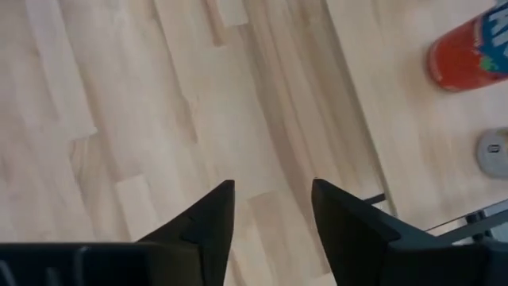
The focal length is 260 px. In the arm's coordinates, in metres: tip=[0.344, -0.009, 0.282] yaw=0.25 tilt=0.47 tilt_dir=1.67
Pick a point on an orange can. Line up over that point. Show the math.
Orange can: at (468, 54)
Spot straight below the gripper: (244, 175)
Error right in the image ≈ 0.190 m
Error up in the image ≈ 0.110 m
Image right, in the arm's axes = (cos(yaw), sin(yaw)) = (cos(0.25), sin(0.25)) = (0.969, 0.247)
Image up, in the arm's axes = (-sin(yaw), cos(yaw)) = (-0.247, 0.969)
Move = error right × image right + error up × image up = 0.190 × (0.969, 0.247) + 0.110 × (-0.247, 0.969) = (0.157, 0.154) m
New position = tip + move = (0.344, -0.009) + (0.157, 0.154) = (0.501, 0.145) m
Length of the move = √(0.157² + 0.154²) = 0.220 m
Lined up already (within 0.02 m)? 0.220 ≥ 0.02, so no
